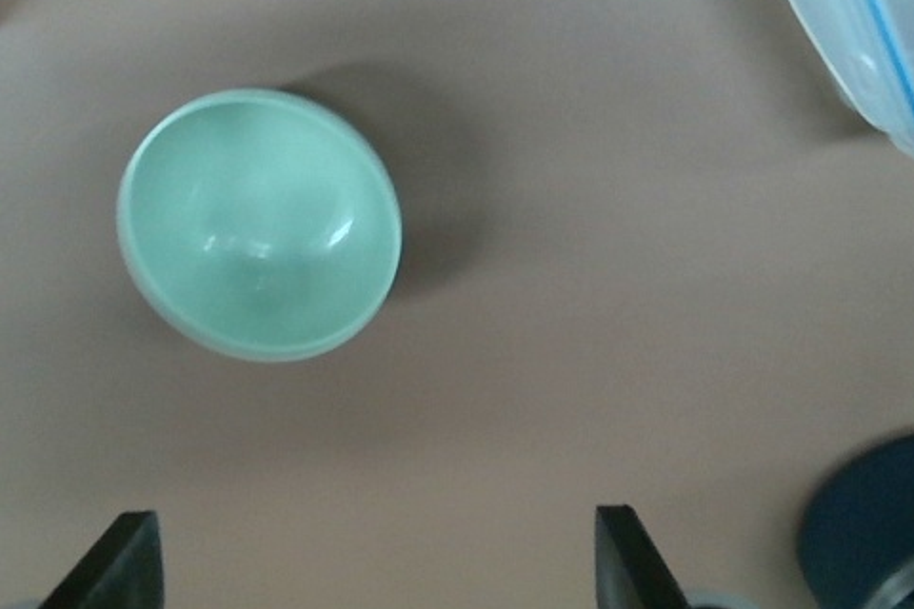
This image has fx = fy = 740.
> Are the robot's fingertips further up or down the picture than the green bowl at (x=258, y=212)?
down
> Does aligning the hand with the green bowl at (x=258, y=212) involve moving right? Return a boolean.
false
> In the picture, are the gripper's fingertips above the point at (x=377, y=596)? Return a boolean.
true
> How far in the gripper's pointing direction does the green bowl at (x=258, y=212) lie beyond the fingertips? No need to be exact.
approximately 10 inches
